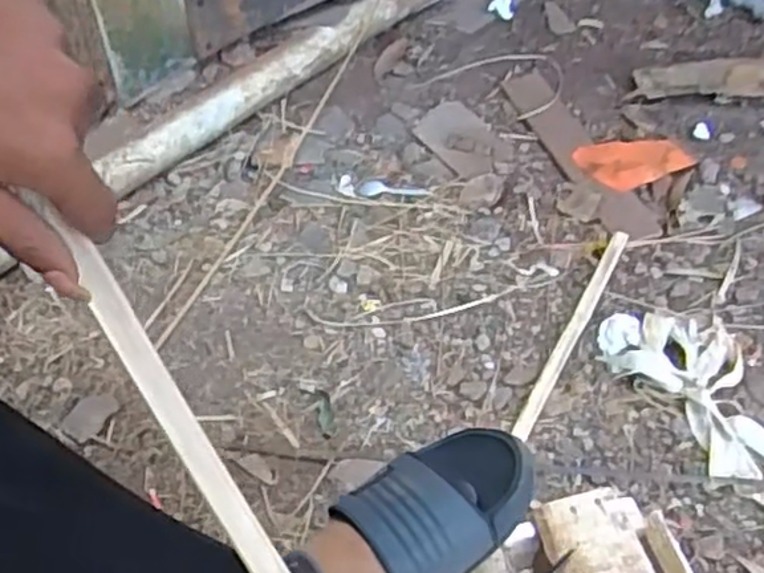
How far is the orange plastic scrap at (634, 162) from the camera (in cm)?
159.9
